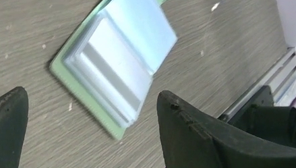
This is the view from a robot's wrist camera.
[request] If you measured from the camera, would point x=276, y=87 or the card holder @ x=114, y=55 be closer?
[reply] The card holder @ x=114, y=55
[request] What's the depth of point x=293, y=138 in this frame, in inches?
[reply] 17.5 inches
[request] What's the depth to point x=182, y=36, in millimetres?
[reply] 393 millimetres
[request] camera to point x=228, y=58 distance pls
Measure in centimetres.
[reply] 48.7 centimetres
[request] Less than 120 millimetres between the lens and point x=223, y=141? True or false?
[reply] True
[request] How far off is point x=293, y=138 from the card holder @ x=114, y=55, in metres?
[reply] 0.300 metres
